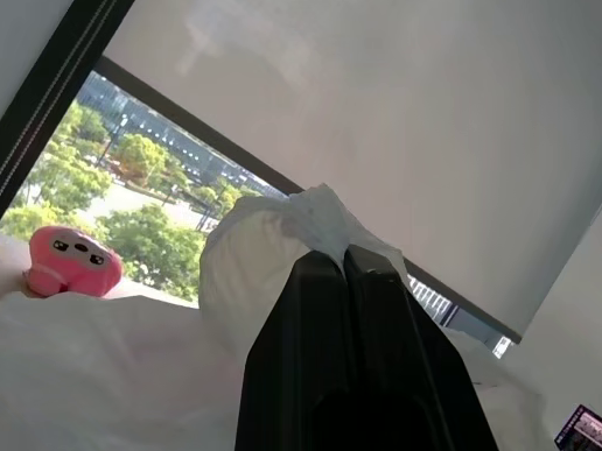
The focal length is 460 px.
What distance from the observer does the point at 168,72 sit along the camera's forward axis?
0.793 meters

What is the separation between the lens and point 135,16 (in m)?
0.734

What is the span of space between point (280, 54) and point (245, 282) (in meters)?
0.815

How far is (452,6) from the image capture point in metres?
1.001

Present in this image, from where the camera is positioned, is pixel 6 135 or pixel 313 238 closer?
pixel 313 238

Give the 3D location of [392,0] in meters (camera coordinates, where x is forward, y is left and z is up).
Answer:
(0.934, -0.185, 0.457)

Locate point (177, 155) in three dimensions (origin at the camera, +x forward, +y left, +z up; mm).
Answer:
(887, 238, 135)

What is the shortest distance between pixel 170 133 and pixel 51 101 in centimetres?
23.4

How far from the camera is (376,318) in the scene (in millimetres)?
70

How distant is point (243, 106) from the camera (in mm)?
873

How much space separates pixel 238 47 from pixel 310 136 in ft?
0.756

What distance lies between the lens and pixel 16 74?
2.054 feet

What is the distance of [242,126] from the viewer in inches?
34.85

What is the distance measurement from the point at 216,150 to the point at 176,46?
0.208 m

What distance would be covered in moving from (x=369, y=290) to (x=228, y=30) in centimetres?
83.2

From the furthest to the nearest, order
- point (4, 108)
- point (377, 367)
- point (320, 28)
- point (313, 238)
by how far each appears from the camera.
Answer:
point (320, 28) → point (4, 108) → point (313, 238) → point (377, 367)

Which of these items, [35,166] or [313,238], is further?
[35,166]

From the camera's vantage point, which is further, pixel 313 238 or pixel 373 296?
pixel 313 238

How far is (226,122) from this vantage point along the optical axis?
870 millimetres

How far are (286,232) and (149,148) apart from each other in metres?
0.802

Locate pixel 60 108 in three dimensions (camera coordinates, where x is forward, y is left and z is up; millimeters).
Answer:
(675, 359, 174)

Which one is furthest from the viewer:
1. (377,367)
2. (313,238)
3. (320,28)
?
(320,28)

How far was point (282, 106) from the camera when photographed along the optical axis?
90.7cm
